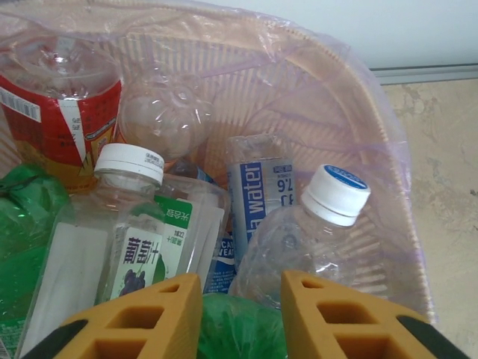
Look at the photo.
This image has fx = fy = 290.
**Closer to the TCP: the green bottle seen at (32, 194) or the blue label seen at (344, 176)?
Options: the green bottle | the blue label**
the blue label

**remaining fingertip advance to the blue-capped bottle seen at (304, 237)?
Options: 12.5 cm | 5.8 cm**
5.8 cm

**Sideways distance, fingertips to the blue-capped bottle seen at (304, 237)?
Options: left by 3.6 cm | right by 3.6 cm**
right by 3.6 cm

